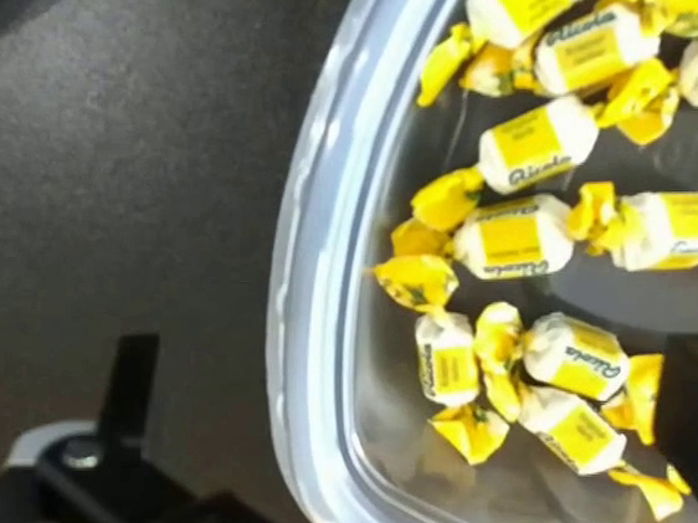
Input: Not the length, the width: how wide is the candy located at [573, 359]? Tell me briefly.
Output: Around 1.7 cm across.
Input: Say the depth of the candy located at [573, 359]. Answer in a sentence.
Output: The depth is 21.6 cm.
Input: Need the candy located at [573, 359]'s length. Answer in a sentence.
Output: It comes to about 2.5 cm.
